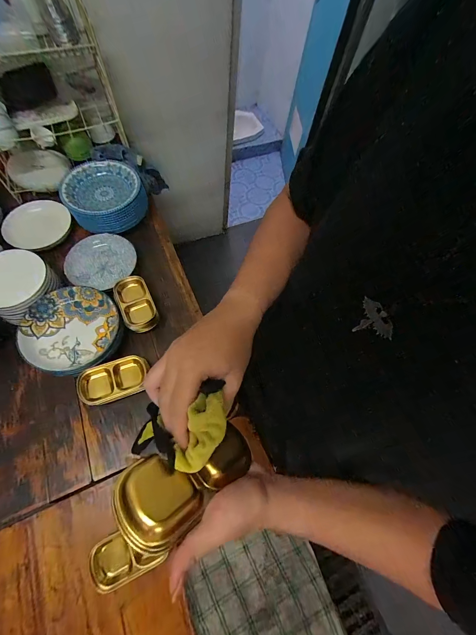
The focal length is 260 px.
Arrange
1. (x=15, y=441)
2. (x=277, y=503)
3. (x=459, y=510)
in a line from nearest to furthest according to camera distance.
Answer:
(x=277, y=503), (x=459, y=510), (x=15, y=441)

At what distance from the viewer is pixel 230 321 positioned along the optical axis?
0.28 meters

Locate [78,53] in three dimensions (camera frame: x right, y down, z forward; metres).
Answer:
(-0.441, -0.732, 0.726)

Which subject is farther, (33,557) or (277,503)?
(33,557)

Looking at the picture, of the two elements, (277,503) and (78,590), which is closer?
(277,503)

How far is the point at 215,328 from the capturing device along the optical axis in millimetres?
274

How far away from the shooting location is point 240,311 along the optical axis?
0.29 m

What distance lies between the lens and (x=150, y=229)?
0.90 meters

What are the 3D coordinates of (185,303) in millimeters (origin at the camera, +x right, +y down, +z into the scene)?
(-165, -42, 819)

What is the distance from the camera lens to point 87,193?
850 millimetres

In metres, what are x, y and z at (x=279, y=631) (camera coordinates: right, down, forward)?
(0.081, 0.616, 0.515)

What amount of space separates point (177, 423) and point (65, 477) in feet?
1.77

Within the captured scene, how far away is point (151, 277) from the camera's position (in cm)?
81.7

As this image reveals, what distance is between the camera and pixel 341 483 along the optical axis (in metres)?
0.29

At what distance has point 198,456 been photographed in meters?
0.24

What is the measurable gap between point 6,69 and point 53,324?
775 millimetres

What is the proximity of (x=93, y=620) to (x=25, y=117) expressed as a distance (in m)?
1.27

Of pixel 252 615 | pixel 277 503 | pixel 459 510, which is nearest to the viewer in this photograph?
pixel 277 503

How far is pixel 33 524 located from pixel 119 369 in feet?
1.16

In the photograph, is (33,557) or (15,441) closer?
(33,557)

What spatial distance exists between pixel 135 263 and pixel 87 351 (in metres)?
0.30

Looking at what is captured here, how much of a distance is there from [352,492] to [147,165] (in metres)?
1.05

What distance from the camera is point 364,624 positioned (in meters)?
0.46
